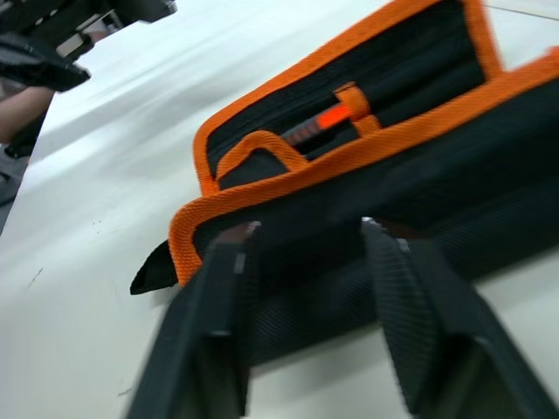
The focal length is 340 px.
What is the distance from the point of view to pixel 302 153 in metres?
0.170

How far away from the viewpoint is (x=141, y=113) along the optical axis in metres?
0.314

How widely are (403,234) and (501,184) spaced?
0.056m

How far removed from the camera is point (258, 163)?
0.171 metres

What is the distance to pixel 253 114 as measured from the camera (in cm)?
18.5

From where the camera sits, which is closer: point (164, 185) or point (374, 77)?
point (374, 77)

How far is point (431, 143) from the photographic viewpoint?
12.5 centimetres

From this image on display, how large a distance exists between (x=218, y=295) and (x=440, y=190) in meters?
0.086

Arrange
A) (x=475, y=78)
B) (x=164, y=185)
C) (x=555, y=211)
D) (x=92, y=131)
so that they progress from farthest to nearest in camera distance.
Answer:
1. (x=92, y=131)
2. (x=164, y=185)
3. (x=475, y=78)
4. (x=555, y=211)

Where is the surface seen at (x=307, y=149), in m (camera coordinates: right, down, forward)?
(0.014, -0.028, 0.170)

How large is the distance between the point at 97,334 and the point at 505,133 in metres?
0.182

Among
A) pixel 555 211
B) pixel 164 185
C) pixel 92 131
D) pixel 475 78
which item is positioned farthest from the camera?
pixel 92 131

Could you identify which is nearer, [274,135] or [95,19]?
[274,135]

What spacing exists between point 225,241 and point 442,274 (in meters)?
0.047

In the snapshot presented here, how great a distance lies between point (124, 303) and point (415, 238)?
0.137m

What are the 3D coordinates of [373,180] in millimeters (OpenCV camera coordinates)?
(35, -10, 125)

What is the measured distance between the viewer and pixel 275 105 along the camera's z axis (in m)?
0.181

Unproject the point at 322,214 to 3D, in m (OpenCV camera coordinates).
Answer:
(0.016, 0.003, 0.124)

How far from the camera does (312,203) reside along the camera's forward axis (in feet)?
0.421

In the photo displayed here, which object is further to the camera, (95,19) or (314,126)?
(95,19)

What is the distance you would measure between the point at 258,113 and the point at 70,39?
0.156m

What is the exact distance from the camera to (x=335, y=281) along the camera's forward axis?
0.115m

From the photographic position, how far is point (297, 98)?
177 millimetres
